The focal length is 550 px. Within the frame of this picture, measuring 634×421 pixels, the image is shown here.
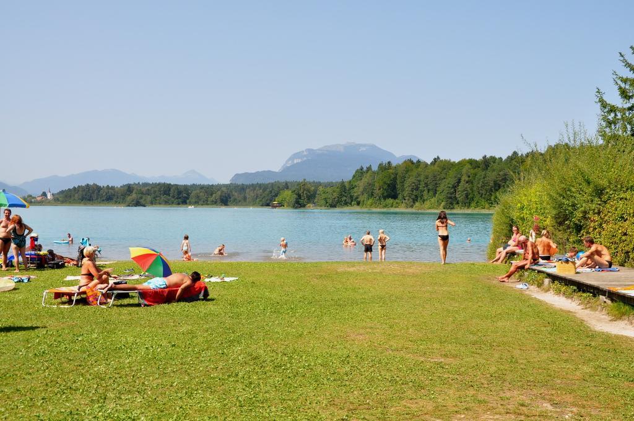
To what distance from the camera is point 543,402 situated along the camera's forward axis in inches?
235

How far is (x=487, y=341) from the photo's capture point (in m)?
8.67

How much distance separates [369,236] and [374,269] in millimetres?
9504

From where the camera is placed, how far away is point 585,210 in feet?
61.0

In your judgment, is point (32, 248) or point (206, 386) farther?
point (32, 248)

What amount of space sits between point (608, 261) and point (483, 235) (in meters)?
47.1

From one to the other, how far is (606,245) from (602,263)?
281cm

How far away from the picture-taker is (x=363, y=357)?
7.63 m

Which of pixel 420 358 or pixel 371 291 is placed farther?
pixel 371 291

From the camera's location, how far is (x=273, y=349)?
26.4 feet

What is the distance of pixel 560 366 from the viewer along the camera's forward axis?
24.0 ft

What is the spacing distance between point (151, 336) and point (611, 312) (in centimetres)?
837

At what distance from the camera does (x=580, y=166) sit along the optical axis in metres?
18.8

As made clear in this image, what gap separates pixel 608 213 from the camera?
1730 cm

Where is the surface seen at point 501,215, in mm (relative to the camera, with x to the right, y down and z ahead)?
(9025, 227, 27047)

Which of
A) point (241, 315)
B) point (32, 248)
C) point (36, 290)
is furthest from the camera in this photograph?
point (32, 248)

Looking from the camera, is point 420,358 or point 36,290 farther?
point 36,290

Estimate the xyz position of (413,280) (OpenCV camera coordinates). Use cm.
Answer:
(273, 200, 1573)

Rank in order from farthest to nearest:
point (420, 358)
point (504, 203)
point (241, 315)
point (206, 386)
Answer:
point (504, 203) → point (241, 315) → point (420, 358) → point (206, 386)

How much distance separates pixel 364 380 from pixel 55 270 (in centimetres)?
1458

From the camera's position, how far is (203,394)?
20.1 feet

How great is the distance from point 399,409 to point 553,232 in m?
17.7

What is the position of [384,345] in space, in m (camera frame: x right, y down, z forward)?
(1.01, 2.04, 8.34)
